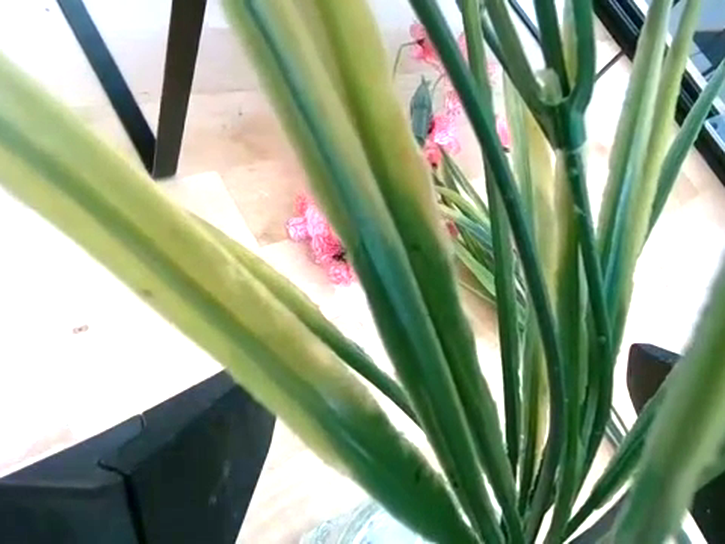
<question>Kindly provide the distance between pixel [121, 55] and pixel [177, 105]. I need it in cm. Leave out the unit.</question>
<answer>9.5</answer>
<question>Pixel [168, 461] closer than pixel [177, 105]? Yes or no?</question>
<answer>Yes.</answer>
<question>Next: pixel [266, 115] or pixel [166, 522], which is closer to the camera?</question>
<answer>pixel [166, 522]</answer>
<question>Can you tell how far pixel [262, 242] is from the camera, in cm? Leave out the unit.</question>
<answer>24.8</answer>
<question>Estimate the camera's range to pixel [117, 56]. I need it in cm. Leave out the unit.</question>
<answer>26.1</answer>
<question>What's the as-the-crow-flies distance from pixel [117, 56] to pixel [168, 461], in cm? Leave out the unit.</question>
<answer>25.6</answer>
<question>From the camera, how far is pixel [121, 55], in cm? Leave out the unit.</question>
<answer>26.3</answer>
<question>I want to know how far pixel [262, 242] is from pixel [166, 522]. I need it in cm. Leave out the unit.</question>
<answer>18.8</answer>
